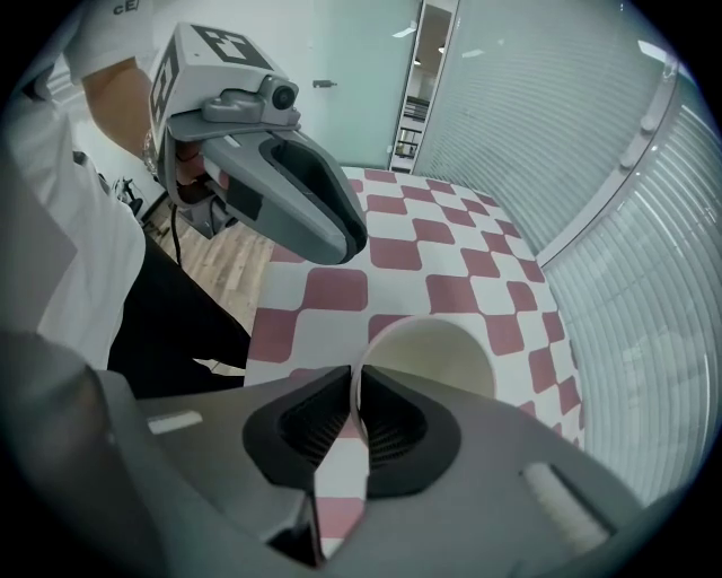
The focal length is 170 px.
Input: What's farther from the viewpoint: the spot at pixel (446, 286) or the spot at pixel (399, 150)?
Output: spot at pixel (399, 150)
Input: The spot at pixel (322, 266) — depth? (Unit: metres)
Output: 0.247
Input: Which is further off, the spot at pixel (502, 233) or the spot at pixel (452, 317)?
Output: spot at pixel (502, 233)
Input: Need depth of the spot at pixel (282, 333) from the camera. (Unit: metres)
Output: 0.193
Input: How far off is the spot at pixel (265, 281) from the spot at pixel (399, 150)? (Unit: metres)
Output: 2.588
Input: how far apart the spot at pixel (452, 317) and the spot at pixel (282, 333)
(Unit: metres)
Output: 0.226
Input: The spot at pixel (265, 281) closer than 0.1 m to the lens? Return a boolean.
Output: false
